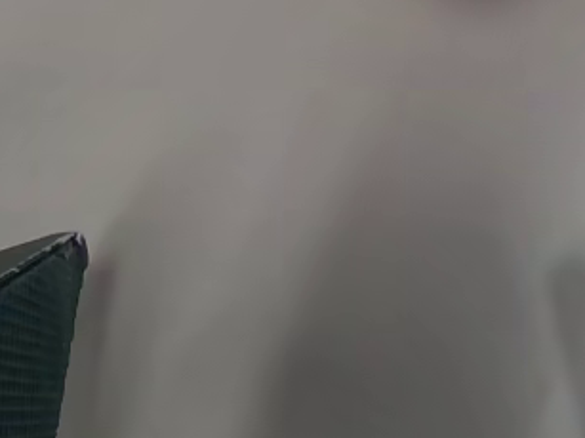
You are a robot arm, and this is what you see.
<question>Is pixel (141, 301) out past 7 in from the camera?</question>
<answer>No.</answer>
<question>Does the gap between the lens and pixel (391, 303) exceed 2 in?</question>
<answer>Yes.</answer>
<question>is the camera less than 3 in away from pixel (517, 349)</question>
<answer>No.</answer>
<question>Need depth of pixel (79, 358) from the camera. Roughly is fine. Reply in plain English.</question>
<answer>4 in, roughly.</answer>
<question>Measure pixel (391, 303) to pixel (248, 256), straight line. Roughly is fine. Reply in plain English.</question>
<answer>About 1 in, straight-line.</answer>
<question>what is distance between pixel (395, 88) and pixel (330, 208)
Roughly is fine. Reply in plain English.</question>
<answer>1 in or so.</answer>
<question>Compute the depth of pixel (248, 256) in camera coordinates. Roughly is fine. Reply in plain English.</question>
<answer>Somewhere near 5 in.</answer>
